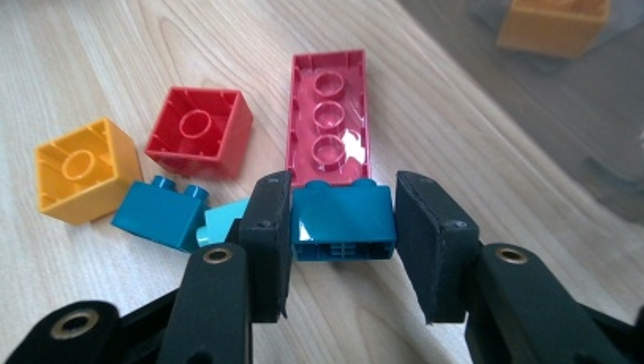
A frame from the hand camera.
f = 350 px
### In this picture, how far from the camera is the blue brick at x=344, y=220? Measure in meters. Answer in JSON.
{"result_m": 0.097}

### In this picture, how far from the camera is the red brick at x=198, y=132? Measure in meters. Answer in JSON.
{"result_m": 0.139}

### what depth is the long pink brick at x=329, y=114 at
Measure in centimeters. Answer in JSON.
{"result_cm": 14.2}

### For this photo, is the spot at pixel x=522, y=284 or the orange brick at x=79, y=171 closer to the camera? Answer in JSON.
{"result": "spot at pixel x=522, y=284"}

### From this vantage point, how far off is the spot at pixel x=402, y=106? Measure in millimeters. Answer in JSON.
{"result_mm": 151}

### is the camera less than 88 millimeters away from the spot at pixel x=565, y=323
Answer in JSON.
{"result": true}

